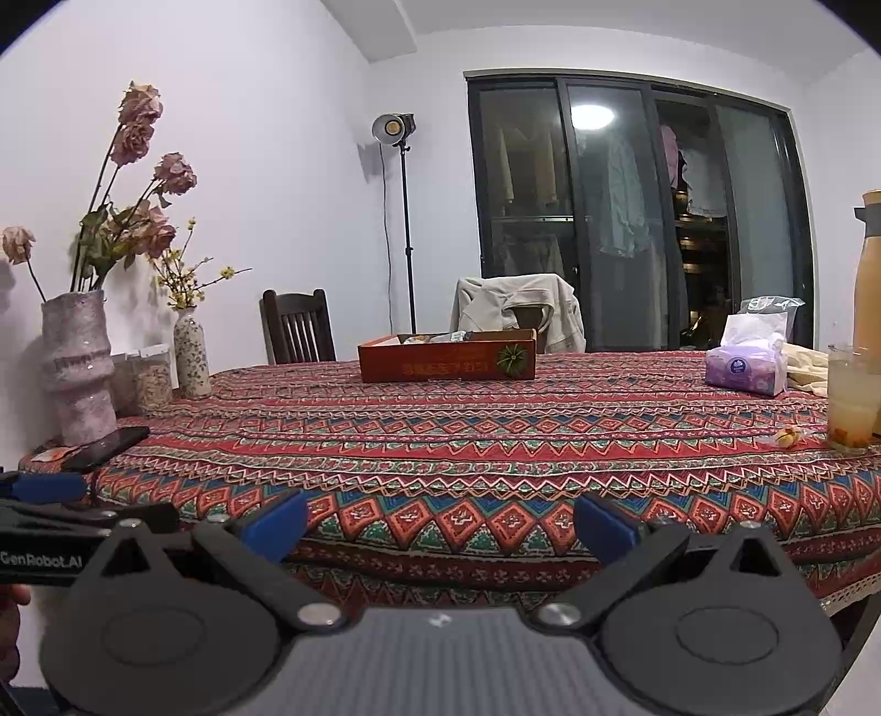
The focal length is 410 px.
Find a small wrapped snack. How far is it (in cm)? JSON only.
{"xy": [786, 437], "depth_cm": 30.5}
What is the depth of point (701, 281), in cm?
282.0
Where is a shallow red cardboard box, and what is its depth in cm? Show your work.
Pixel: (447, 362)
Edge pixels: (358, 356), (537, 352)
Apparent span = sqrt((537 - 358)**2 + (356 - 352)**2) = 179 px
Real span ~ 33.1 cm
Distance = focal length * real span / apparent span = 410 * 33.1 / 179 = 75.8 cm
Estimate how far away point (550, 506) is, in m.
0.279
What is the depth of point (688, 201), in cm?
252.0
